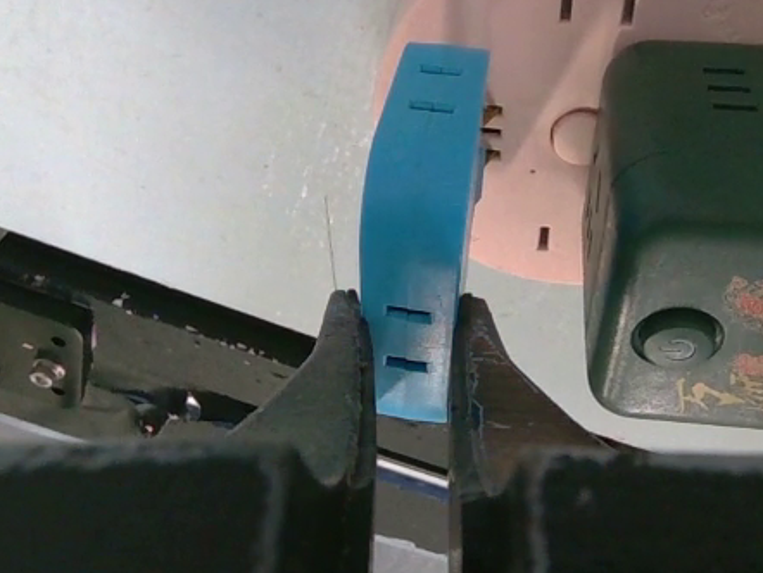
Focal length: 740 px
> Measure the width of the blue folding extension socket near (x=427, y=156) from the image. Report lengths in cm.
1.6 centimeters
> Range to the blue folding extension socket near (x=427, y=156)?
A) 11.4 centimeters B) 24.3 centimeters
A
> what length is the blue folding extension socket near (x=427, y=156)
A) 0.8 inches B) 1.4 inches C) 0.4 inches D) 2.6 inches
D
